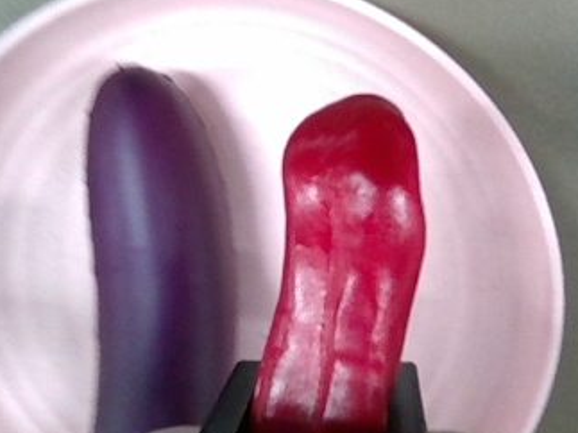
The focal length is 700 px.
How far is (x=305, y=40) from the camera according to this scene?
19.9 centimetres

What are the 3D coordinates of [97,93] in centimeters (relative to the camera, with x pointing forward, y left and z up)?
(19.1, 5.1, 3.3)

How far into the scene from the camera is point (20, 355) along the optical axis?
24.4 centimetres

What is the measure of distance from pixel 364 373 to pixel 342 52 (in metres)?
0.103

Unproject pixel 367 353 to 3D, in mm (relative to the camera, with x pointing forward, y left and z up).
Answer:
(128, -15, -25)

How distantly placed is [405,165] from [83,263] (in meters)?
0.141

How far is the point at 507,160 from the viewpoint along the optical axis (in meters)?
0.189

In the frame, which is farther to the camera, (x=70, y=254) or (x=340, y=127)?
(x=70, y=254)

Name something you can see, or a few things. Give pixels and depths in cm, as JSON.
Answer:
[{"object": "red chili pepper", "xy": [344, 267], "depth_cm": 12.6}, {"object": "purple eggplant", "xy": [154, 267], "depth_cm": 18.6}]

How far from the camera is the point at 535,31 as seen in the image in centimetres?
20.4

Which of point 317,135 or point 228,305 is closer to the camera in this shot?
point 317,135

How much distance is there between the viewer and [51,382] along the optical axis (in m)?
0.247

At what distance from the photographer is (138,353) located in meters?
0.191

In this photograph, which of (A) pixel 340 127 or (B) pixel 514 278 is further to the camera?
(B) pixel 514 278

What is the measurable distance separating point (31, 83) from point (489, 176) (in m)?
0.138

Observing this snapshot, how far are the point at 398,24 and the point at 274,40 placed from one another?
0.039 metres

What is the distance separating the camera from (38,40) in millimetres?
203

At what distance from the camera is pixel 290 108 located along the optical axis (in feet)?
0.694
